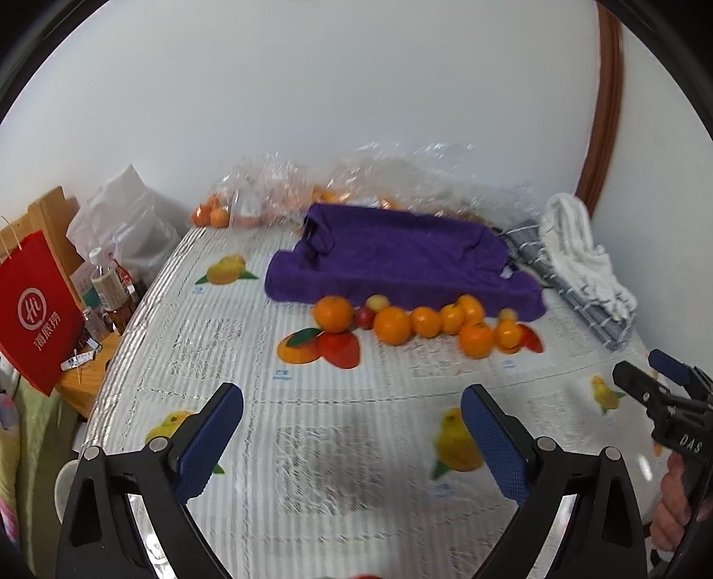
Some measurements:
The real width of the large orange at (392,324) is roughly 0.037 metres.
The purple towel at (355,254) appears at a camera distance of 0.388 metres.
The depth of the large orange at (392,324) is 0.268 metres.
